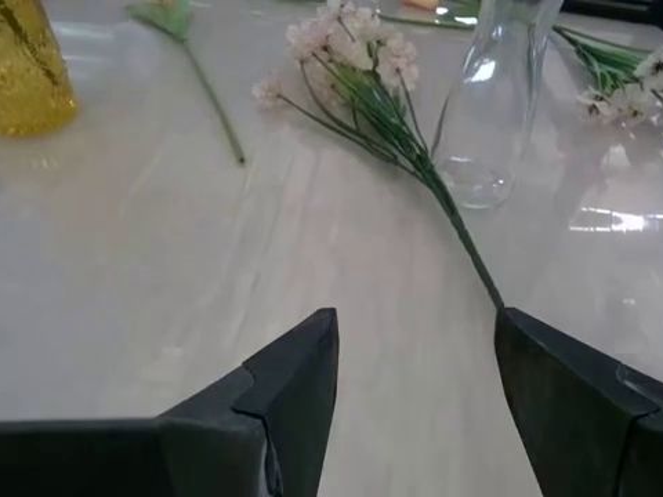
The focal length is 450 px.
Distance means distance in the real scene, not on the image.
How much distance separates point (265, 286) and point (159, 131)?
16.2 centimetres

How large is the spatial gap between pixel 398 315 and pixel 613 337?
11.3 centimetres

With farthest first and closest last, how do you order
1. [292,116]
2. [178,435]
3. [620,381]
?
[292,116] → [620,381] → [178,435]

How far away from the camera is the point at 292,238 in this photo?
0.842 feet

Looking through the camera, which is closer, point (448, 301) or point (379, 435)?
point (379, 435)

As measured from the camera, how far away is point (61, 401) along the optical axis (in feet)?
0.605

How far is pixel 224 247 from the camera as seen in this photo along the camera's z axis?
0.249 meters

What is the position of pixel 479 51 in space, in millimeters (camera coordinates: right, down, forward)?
(79, -104, 230)

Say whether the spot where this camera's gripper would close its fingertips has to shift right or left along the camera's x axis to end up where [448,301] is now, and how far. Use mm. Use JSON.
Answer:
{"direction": "right", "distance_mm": 40}

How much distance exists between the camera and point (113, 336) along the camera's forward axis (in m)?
0.206

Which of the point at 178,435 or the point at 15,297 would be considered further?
the point at 15,297

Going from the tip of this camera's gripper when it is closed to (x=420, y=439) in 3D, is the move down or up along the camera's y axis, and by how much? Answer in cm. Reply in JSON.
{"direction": "down", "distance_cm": 5.7}

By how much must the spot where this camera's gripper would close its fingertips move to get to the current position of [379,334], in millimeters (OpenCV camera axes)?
(2, 21, 105)

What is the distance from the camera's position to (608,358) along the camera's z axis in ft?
0.239

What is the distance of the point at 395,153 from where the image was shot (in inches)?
12.19

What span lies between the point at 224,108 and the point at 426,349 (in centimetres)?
24.8

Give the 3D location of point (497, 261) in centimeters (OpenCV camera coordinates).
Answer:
(9.7, 0.8, 25.1)

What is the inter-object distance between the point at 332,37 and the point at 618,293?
0.270 metres

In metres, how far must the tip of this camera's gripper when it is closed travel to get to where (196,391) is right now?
0.118

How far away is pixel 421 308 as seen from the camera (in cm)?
22.5

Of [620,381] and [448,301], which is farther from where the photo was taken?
[448,301]

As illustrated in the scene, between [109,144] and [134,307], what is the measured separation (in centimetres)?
14.4

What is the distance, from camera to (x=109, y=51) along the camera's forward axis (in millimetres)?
409

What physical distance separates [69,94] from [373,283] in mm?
257

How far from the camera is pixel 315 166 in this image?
306 millimetres

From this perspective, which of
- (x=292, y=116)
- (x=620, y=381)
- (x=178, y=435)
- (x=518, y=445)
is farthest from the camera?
(x=292, y=116)

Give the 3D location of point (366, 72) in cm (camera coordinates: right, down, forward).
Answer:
(2.8, -13.5, 34.2)
